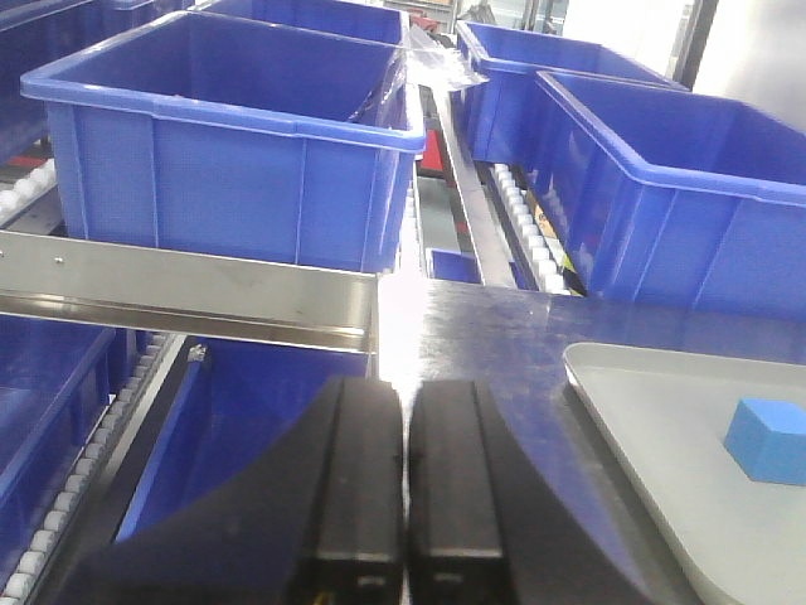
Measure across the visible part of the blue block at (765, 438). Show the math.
True size ≈ 4.8 cm
Edge pixels: (765, 400), (765, 482)
Size in the image = 482 − 400 = 82 px
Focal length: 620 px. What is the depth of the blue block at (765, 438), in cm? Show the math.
Depth = focal length × true size ÷ size in the image = 620 × 4.8 ÷ 82 = 36.3 cm
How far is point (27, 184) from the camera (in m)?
0.739
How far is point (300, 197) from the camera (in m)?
0.584
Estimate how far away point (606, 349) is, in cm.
47.3
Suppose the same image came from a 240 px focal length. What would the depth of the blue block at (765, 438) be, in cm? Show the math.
Depth = focal length × true size ÷ size in the image = 240 × 4.8 ÷ 82 = 14.0 cm
